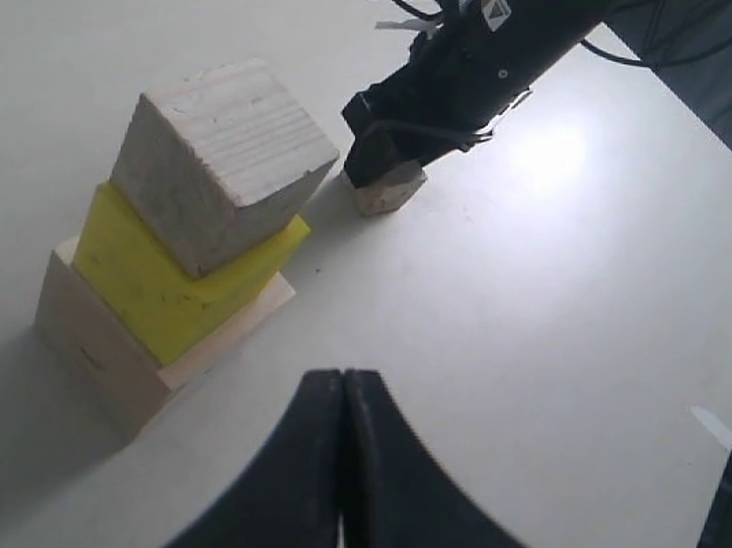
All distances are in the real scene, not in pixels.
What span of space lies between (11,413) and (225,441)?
10.4 centimetres

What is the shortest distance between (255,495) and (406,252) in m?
0.412

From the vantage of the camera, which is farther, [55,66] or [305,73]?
[305,73]

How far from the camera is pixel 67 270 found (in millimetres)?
281

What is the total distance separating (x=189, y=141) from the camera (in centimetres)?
20.5

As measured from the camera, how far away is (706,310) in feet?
2.048

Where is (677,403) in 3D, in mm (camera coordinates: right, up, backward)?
(243, -100, -546)

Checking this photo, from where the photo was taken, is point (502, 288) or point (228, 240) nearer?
point (228, 240)

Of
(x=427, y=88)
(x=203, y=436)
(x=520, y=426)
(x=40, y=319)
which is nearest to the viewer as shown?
(x=40, y=319)

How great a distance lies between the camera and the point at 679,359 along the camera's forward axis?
573mm

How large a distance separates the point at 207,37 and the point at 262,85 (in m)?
0.296

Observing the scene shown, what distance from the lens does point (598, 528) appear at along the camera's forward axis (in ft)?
1.484

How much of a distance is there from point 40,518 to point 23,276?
0.121 m

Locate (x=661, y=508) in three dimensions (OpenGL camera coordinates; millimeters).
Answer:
(203, -161, -486)

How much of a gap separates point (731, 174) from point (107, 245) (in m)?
0.731

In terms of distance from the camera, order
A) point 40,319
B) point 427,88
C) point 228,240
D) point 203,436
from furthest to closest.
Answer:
point 427,88, point 203,436, point 40,319, point 228,240

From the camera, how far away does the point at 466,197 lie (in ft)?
1.785

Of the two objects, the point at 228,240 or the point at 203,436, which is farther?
the point at 203,436

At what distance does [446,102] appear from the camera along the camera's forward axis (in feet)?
1.314

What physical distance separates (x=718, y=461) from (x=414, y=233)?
29.2 cm

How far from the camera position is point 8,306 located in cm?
33.9

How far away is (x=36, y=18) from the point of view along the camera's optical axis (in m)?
0.427

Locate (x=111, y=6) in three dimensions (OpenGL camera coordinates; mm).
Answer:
(-178, 188, -462)
